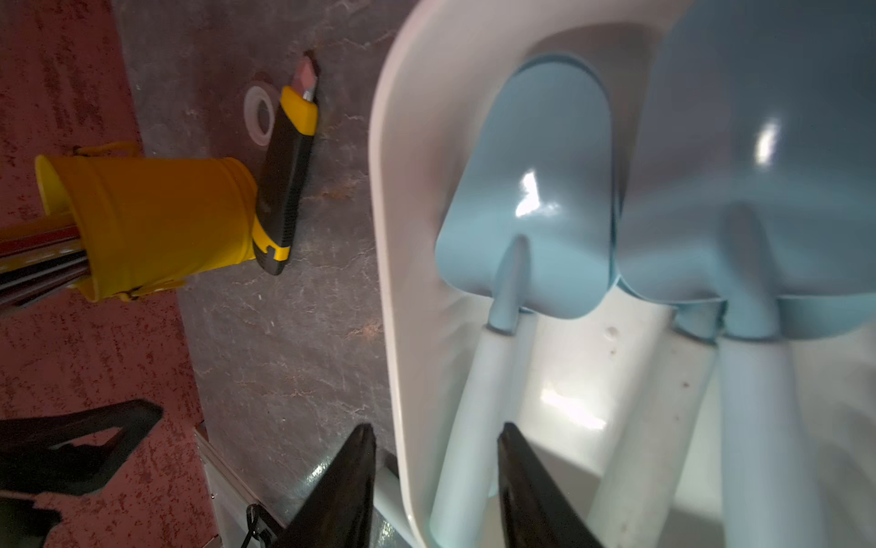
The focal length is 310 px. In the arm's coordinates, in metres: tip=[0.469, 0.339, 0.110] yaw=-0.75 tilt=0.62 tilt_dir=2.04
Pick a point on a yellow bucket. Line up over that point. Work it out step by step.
Yellow bucket: at (155, 218)
Where the gripper would land: (509, 351)
Error right in the image ≈ -0.247 m
Error up in the image ≈ 0.048 m
Image right, in the arm's axes = (cos(yaw), sin(yaw)) = (cos(-0.75), sin(-0.75)) = (0.732, -0.682)
Image up, in the arm's axes = (-sin(yaw), cos(yaw)) = (0.682, 0.732)
Move = error right × image right + error up × image up = -0.247 × (0.732, -0.682) + 0.048 × (0.682, 0.732) = (-0.148, 0.204) m
Target = tip + move = (0.469, 0.339) + (-0.148, 0.204) = (0.321, 0.543) m
Distance to move = √((-0.148)² + 0.204²) = 0.252 m
Lined up already (within 0.02 m)? 0.252 ≥ 0.02, so no
